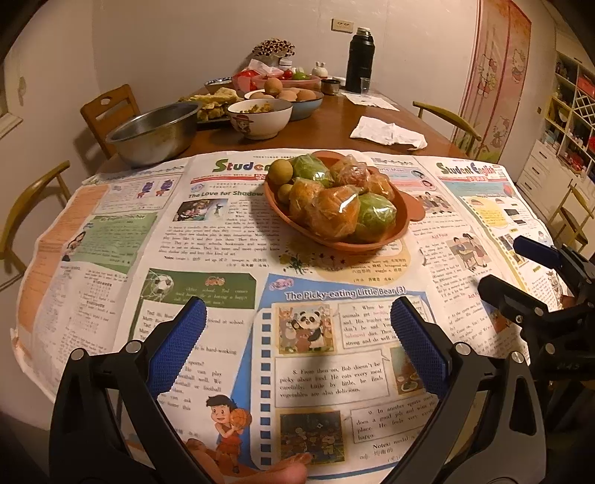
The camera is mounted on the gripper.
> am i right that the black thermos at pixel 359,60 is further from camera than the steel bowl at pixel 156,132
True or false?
true
